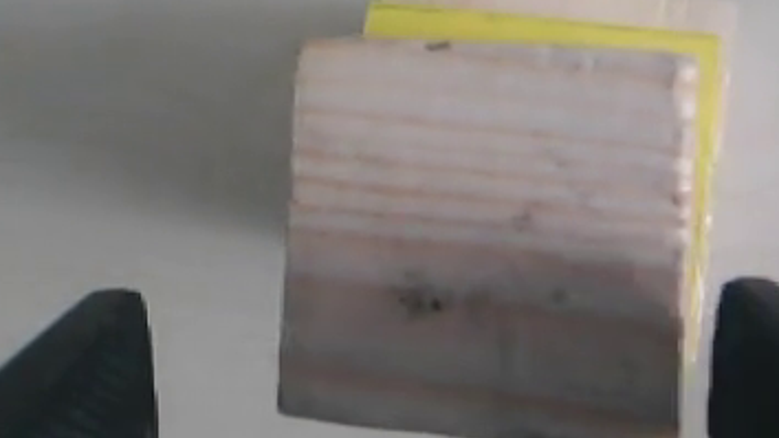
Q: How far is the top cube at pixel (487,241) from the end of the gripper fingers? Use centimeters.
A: 1.9 cm
